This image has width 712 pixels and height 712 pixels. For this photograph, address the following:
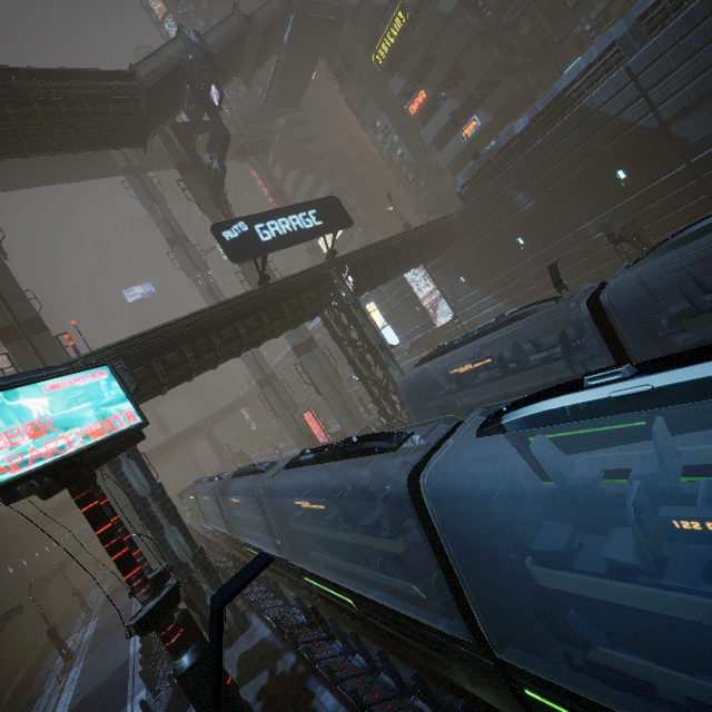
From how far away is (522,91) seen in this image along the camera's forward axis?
30.6m

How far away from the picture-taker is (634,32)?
17.9 metres

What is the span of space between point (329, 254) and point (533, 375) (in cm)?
1306

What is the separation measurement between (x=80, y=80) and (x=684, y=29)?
32.5 meters

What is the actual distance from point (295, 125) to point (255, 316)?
47.2m

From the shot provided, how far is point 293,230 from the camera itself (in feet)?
58.0

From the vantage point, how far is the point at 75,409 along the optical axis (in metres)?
6.22

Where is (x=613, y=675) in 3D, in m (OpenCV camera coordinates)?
(3.19, 3.96, 4.41)

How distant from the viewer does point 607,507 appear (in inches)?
191

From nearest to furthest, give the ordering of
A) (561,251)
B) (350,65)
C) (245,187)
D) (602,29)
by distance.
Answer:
(561,251) → (602,29) → (350,65) → (245,187)

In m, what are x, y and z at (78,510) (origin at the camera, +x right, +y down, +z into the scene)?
(-62.28, 34.57, 79.88)

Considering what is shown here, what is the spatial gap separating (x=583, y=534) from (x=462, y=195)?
90.6ft

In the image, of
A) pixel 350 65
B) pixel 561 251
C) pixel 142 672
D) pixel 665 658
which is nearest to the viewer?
pixel 665 658

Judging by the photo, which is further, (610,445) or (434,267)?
(434,267)

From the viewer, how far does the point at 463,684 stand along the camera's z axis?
6.95 metres

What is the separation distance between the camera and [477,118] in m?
32.6

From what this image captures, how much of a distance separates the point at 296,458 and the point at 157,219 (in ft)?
125

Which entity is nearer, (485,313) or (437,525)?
(437,525)

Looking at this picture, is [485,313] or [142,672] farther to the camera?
[485,313]

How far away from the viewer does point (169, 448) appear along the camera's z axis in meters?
62.4

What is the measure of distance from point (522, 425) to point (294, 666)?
11.0m

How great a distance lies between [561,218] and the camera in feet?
76.9

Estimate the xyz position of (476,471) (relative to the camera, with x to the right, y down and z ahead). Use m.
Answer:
(1.99, 1.89, 5.86)
